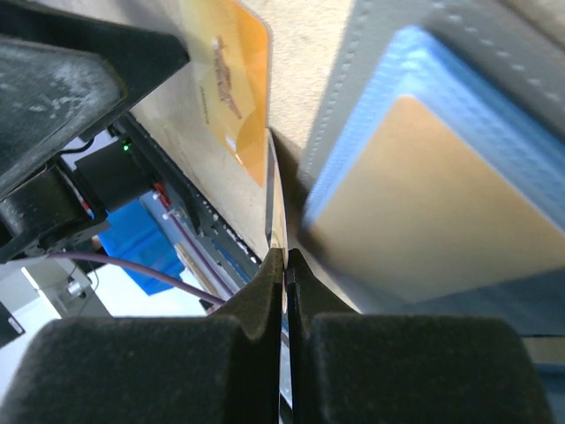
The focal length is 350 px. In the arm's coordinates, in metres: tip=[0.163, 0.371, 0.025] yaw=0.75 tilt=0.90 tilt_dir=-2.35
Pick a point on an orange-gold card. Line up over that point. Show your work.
Orange-gold card: pixel (228, 40)
Going straight down, the gripper lands at: (309, 237)
Gap right in the image: about -0.046 m
Gap up in the image: about 0.071 m
Image right, in the arm's axes = (cos(yaw), sin(yaw)) = (cos(0.75), sin(0.75)) = (0.732, 0.682)
Image up, in the arm's axes = (-sin(yaw), cos(yaw)) = (-0.682, 0.732)
Move = gap right * image right + gap up * image up = -0.046 * (0.732, 0.682) + 0.071 * (-0.682, 0.732) = (-0.082, 0.021) m
Target = tip + move = (0.163, 0.371) + (-0.082, 0.021) = (0.081, 0.392) m
Distance to move = sqrt((-0.082)^2 + 0.021^2) = 0.085 m
Lined up before the move (within 0.02 m)? 0.085 >= 0.02, so no
